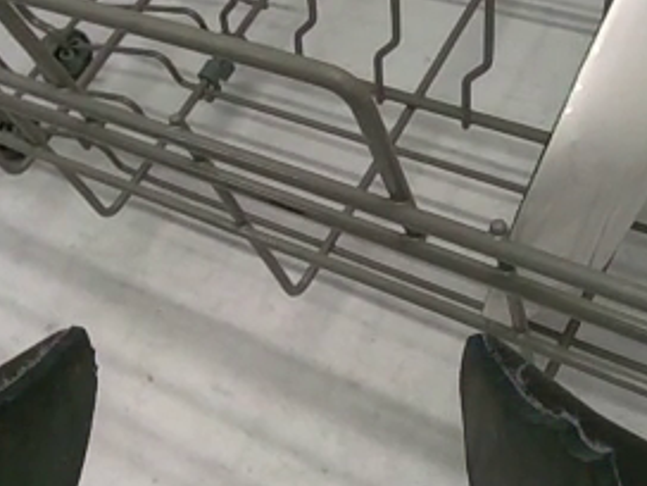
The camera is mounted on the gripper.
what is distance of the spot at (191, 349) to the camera About 430 millimeters
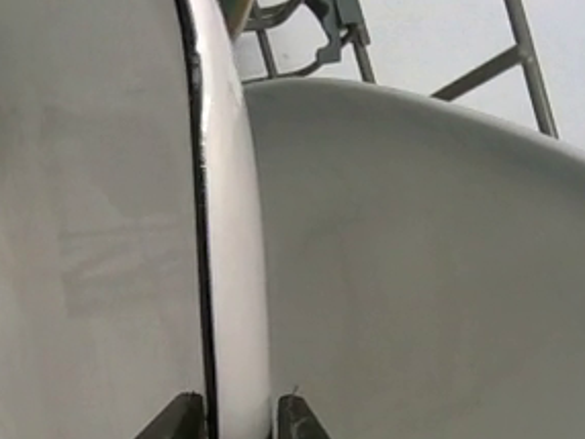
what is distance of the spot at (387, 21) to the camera About 422 millimeters
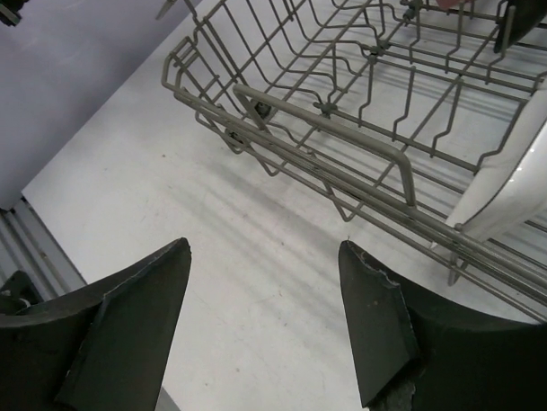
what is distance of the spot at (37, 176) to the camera About 680 millimeters
